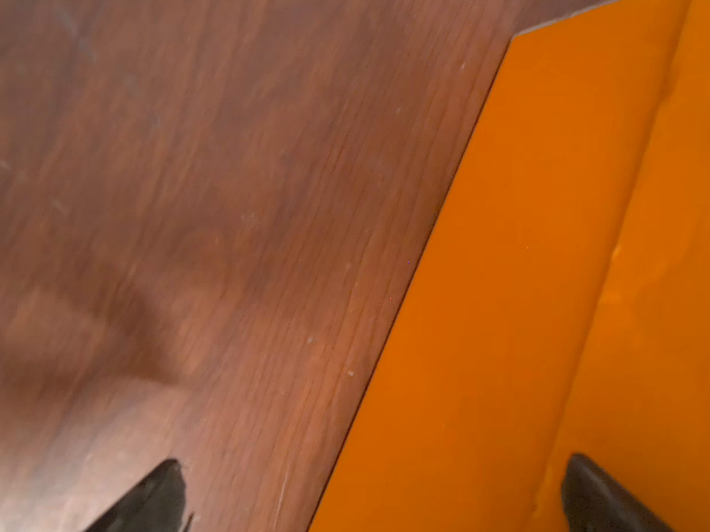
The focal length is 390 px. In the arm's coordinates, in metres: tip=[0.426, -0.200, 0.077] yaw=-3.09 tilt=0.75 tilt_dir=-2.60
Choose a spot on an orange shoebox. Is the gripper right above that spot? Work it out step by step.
Orange shoebox: pixel (598, 315)
Going straight down, the gripper lands at: (276, 381)
Error right in the image ≈ 0.063 m
Error up in the image ≈ 0.030 m
Image right, in the arm's axes = (cos(yaw), sin(yaw)) = (cos(-3.09), sin(-3.09)) = (-0.999, -0.052)
Image up, in the arm's axes = (-sin(yaw), cos(yaw)) = (0.052, -0.999)
Move = error right * image right + error up * image up = 0.063 * (-0.999, -0.052) + 0.030 * (0.052, -0.999) = (-0.061, -0.033) m
Target = tip + move = (0.426, -0.200) + (-0.061, -0.033) = (0.365, -0.233) m
Length of the move = sqrt((-0.061)^2 + (-0.033)^2) = 0.069 m
Lined up (within 0.02 m)? 0.069 >= 0.02, so no
